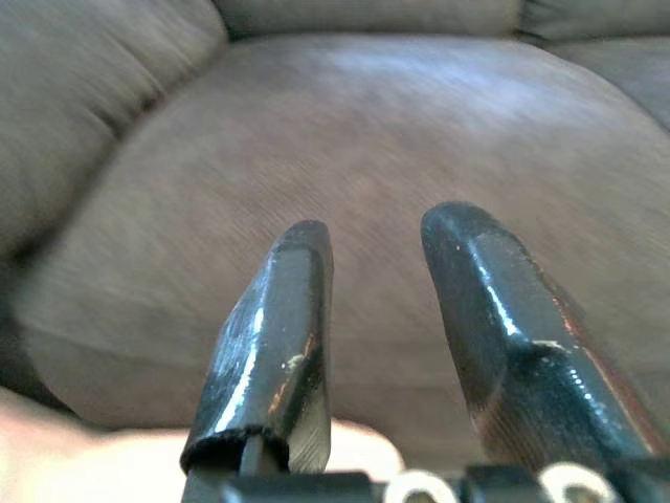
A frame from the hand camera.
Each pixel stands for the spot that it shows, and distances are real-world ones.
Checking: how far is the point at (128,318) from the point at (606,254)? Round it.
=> About 30 centimeters.
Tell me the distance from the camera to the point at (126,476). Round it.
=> About 27 centimeters.
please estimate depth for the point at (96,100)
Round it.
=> About 30 centimeters.
